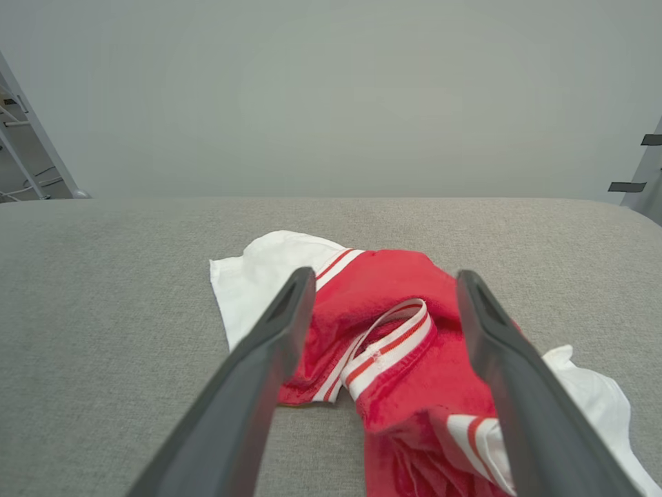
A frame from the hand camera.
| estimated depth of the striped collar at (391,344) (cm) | 18.8 |
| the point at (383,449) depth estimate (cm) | 18.7 |
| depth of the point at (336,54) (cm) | 53.7 |
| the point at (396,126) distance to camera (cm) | 59.0 |
